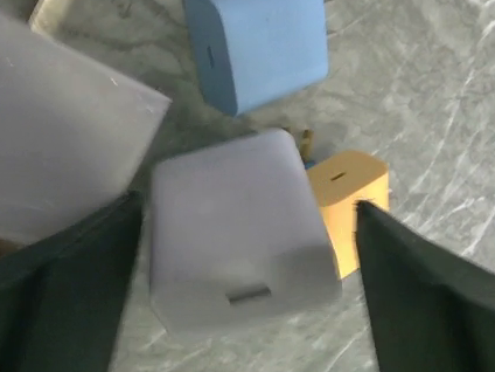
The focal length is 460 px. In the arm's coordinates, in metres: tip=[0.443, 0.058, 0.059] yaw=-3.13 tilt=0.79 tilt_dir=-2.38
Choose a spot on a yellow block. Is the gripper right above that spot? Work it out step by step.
Yellow block: pixel (351, 177)
Going straight down, the gripper lands at: (247, 208)
Offset right in the image: about 0.062 m
Offset up in the image: about -0.010 m (measured parallel to the ground, though from here the point appears above the landing spot)
Image right, in the arm's axes = (cos(yaw), sin(yaw)) = (cos(-3.13), sin(-3.13)) = (-1.000, -0.012)
Image up, in the arm's axes = (-sin(yaw), cos(yaw)) = (0.012, -1.000)
Move = offset right * image right + offset up * image up = 0.062 * (-1.000, -0.012) + (-0.010) * (0.012, -1.000) = (-0.062, 0.009) m
Target = tip + move = (0.443, 0.058) + (-0.062, 0.009) = (0.381, 0.067) m
Distance to move = sqrt((-0.062)^2 + 0.009^2) = 0.063 m
Lined up (within 0.02 m)? 0.063 >= 0.02, so no
